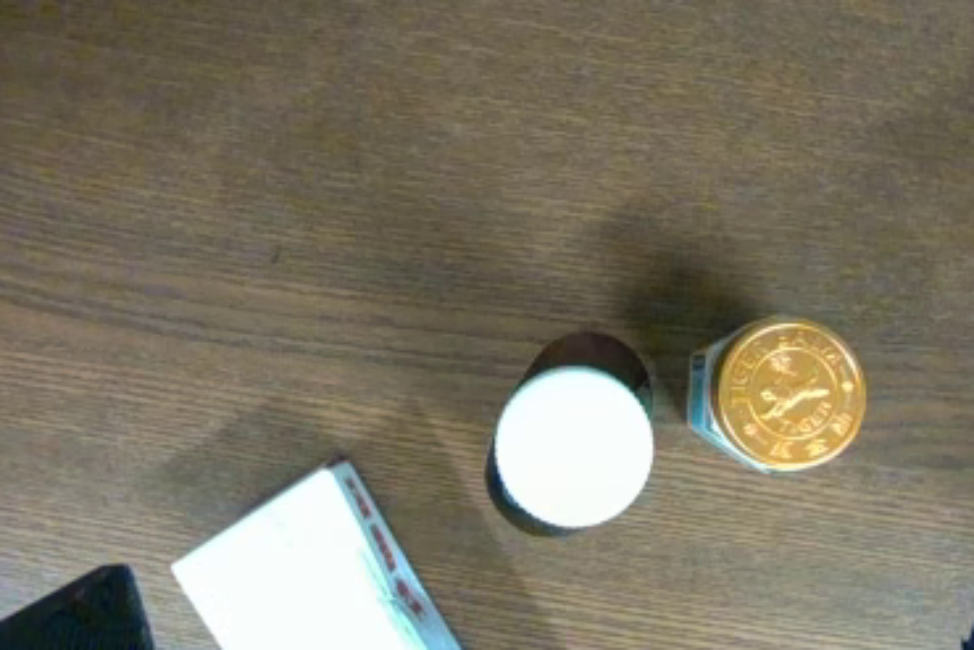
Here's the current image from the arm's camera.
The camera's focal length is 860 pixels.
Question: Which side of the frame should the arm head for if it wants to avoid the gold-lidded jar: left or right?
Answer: left

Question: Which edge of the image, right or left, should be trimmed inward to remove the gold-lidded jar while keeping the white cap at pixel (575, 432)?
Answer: right

